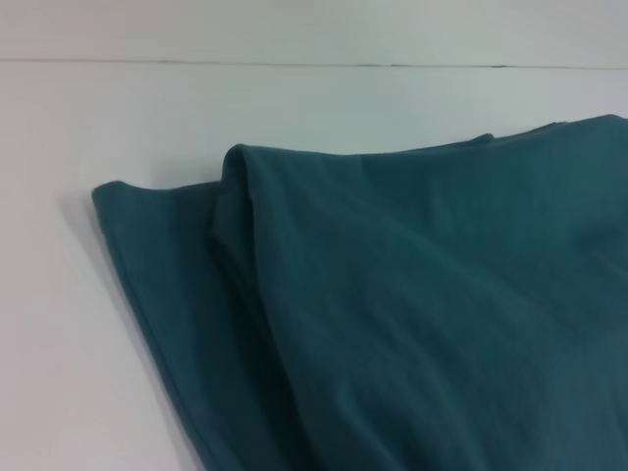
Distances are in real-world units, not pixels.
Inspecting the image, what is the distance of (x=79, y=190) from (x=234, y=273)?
0.278ft

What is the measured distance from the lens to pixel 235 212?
26.2 centimetres

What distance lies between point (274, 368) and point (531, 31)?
1.587 feet

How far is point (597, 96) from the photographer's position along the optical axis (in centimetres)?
53.9

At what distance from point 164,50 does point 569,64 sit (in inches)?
15.34

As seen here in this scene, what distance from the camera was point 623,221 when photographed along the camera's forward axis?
0.385 meters

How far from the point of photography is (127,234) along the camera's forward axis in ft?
0.819

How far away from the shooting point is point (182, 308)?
23.9 cm

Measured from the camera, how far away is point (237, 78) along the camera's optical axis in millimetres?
369

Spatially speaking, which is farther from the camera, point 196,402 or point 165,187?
point 165,187

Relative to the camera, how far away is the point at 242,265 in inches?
9.79

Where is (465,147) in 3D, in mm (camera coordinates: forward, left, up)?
(369, -97, 57)

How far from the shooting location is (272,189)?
0.260 m

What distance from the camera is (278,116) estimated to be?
35.9cm

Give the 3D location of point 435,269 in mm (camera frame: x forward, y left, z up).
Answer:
(279, -59, -14)

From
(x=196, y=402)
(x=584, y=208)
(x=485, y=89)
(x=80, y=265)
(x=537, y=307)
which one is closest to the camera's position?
(x=196, y=402)

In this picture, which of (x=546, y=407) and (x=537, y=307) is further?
(x=537, y=307)

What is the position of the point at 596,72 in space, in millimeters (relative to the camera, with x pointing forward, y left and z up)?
(575, -275, 160)

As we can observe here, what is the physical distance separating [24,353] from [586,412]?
0.225m

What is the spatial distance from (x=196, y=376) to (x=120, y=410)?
1.15 inches

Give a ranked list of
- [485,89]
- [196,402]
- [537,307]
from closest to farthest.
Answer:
[196,402] < [537,307] < [485,89]

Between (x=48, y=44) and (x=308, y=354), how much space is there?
234 mm

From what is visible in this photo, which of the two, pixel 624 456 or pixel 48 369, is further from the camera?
pixel 624 456
